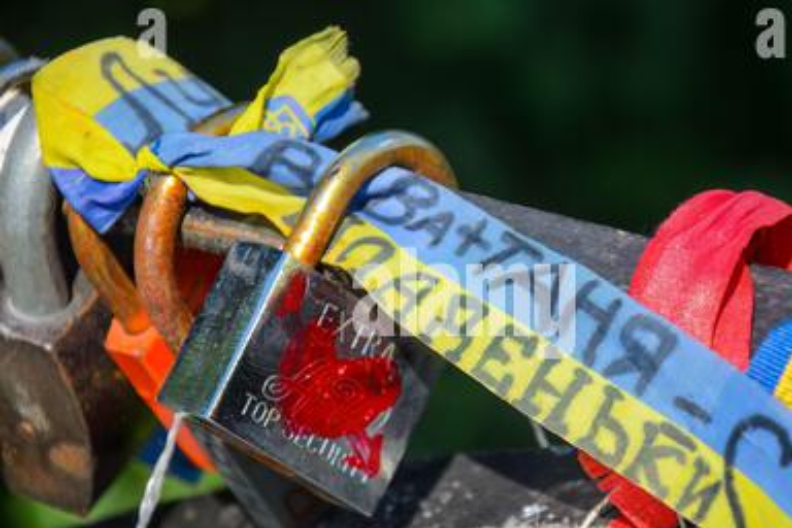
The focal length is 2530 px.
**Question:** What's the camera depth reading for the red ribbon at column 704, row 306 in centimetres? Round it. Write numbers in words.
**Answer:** Fifty centimetres.

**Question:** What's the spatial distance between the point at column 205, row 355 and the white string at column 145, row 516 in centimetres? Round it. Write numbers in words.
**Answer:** Five centimetres.

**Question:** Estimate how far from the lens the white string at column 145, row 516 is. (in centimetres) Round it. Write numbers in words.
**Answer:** Fifty-six centimetres.

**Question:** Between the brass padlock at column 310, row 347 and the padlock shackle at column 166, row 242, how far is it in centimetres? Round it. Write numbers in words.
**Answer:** Four centimetres.

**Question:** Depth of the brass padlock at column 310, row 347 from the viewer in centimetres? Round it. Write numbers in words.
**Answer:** Fifty-three centimetres.

